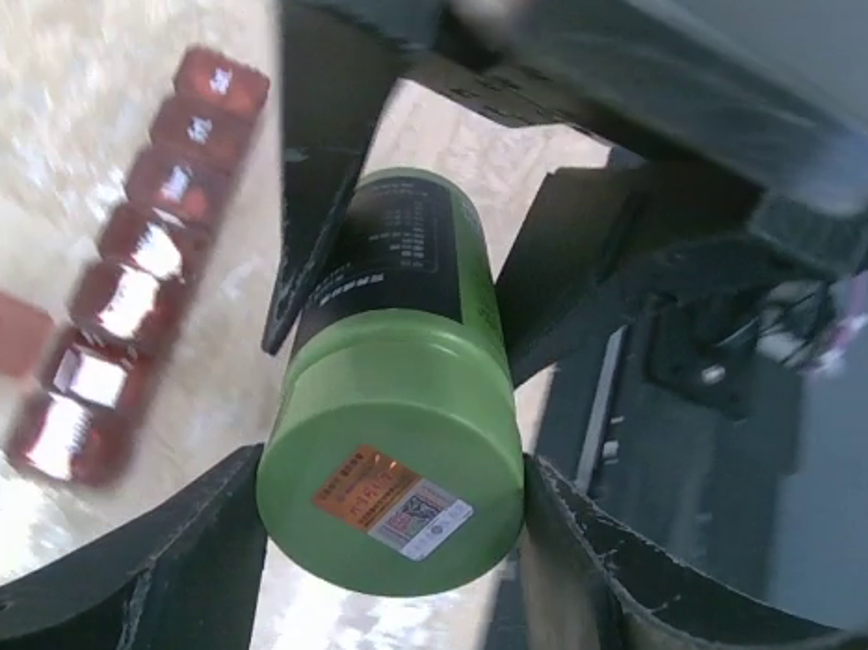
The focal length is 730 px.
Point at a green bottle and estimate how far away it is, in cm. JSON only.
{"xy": [389, 487], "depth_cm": 12.9}
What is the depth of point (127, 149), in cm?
32.4
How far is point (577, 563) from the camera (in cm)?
9.0
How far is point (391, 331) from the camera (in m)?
0.138
